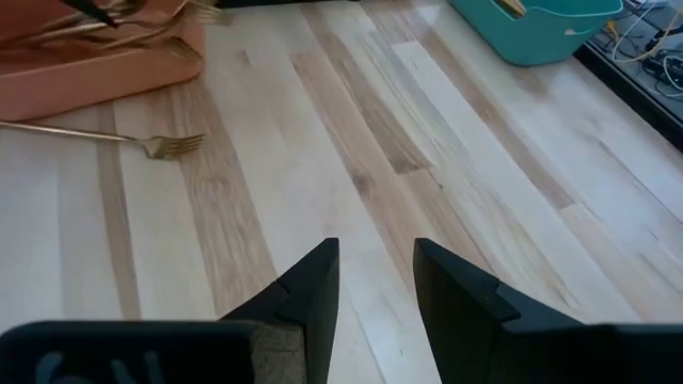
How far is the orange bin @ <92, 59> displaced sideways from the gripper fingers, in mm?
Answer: 218 mm left.
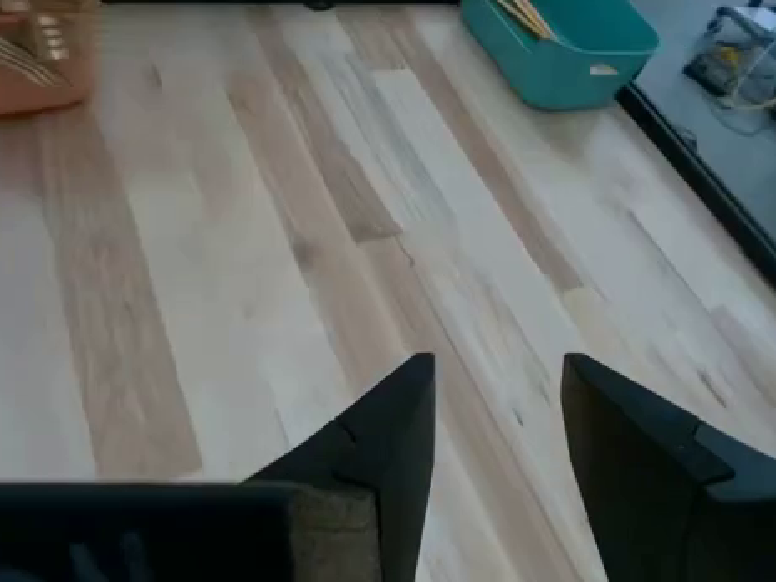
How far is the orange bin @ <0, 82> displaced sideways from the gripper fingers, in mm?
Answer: 295 mm left.
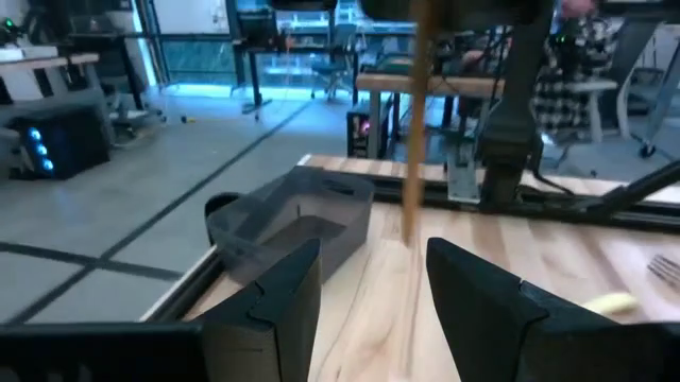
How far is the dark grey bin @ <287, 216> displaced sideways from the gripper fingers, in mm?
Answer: 100 mm left.
